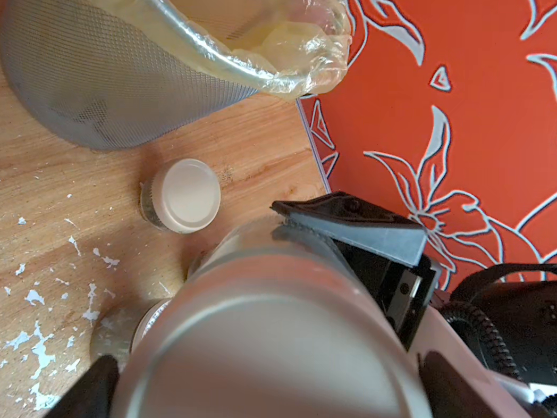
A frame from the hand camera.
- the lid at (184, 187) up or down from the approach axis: down
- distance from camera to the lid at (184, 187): 416mm
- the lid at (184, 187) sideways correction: left by 95mm
